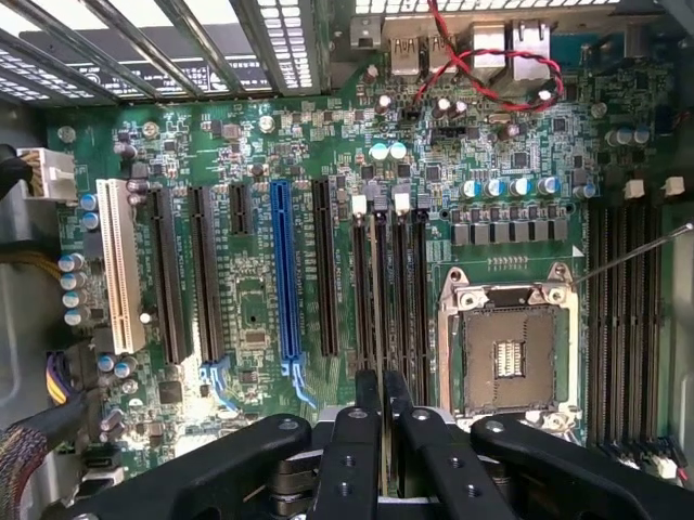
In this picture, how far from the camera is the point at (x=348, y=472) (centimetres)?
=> Around 8.2 centimetres.
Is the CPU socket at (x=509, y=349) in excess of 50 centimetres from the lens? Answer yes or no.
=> No.
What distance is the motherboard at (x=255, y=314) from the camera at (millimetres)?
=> Around 226 millimetres.
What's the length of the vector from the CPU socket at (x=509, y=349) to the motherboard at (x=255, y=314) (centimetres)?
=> Around 13.7 centimetres.
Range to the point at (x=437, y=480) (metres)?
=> Around 0.079 metres.
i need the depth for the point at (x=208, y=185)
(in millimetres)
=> Around 218 millimetres.
